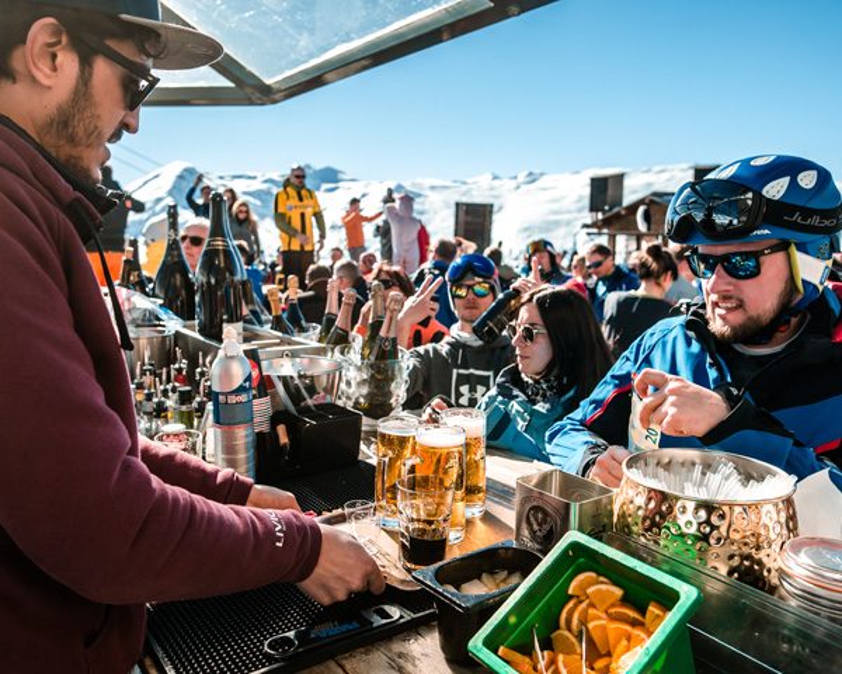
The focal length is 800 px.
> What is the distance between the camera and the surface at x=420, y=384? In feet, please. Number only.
8
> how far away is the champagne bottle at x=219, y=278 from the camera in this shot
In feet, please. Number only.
7
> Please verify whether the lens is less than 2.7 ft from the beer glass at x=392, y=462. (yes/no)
no
